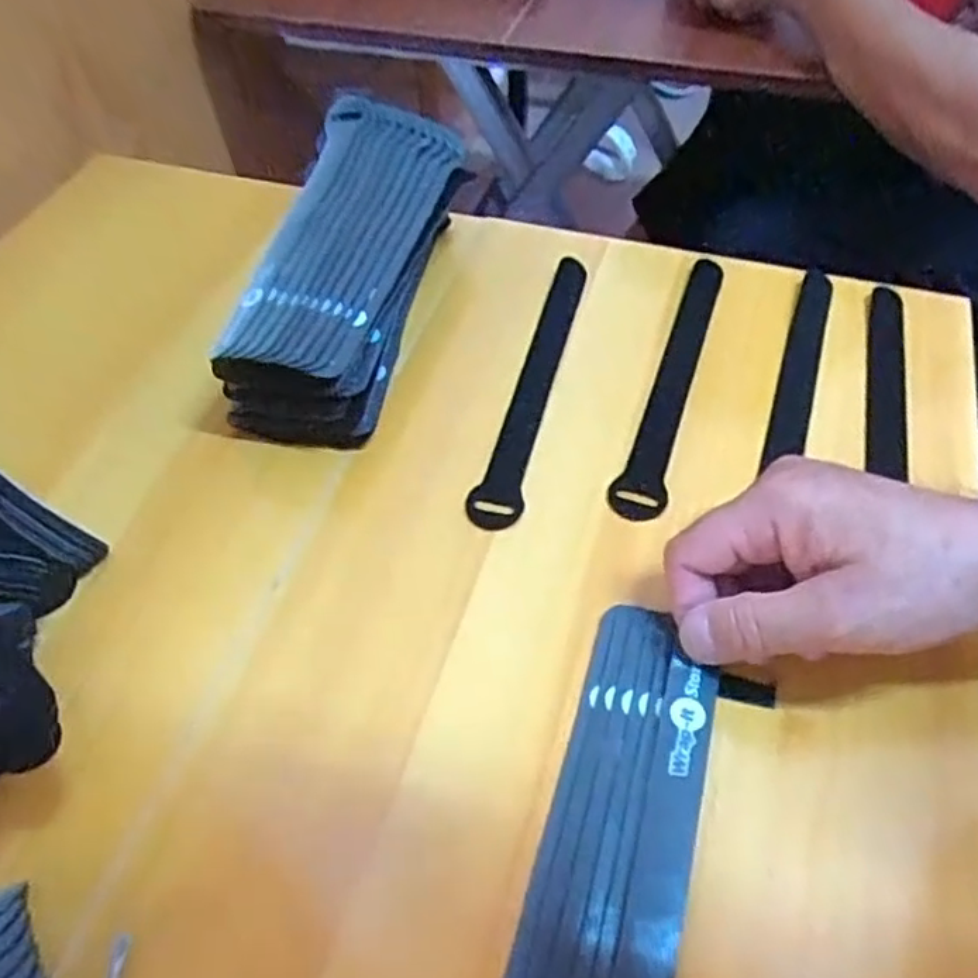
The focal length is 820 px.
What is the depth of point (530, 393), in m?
0.44
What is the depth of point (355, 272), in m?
0.41
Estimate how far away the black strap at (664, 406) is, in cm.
44.2
